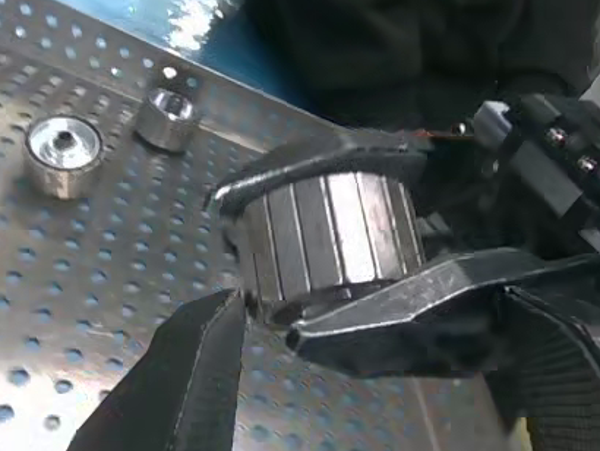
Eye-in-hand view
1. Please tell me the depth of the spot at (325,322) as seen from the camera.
10.3 cm, roughly.
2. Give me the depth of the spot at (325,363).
Roughly 10.8 cm from the viewpoint.
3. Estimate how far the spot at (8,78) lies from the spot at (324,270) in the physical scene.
That's roughly 28.1 cm.
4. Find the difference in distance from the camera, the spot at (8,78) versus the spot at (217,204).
The gap is 19.4 cm.
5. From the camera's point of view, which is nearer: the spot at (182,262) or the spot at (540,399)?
Going with the spot at (540,399).
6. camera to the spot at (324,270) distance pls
Roughly 11.2 cm.
